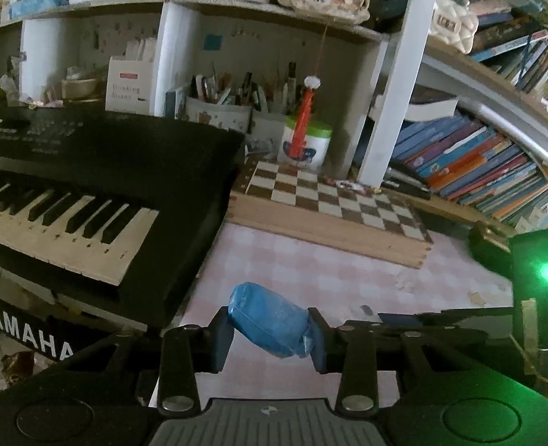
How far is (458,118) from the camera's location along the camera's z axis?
20.09 inches

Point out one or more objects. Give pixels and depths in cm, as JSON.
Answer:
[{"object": "chessboard box", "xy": [332, 212], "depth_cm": 39.0}, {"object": "blue wrapped packet", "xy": [269, 324], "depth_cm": 13.0}, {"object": "Yamaha keyboard", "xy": [74, 199], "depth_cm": 33.7}, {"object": "pink checked desk mat", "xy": [320, 273], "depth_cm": 35.3}]

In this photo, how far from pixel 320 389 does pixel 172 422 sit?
207mm

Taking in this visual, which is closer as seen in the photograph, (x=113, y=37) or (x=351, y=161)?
(x=351, y=161)

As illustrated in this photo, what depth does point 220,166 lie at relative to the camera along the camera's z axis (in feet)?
1.385

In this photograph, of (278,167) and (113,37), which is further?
(113,37)

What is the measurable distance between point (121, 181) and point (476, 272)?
57.7cm

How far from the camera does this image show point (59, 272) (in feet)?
0.844

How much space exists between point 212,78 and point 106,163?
0.347m

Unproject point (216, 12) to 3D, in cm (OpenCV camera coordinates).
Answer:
(-12.5, -47.3, 55.9)

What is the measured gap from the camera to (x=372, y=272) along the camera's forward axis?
0.377 m

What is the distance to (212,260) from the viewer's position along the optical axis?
333 millimetres

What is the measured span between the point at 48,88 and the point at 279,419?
89.4cm

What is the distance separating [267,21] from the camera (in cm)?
59.6

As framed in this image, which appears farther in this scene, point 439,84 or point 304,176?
point 439,84

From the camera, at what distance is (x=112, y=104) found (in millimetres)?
562

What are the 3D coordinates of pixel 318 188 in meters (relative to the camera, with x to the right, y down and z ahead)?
(0.065, -0.050, 0.441)

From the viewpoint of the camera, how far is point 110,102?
0.560 metres
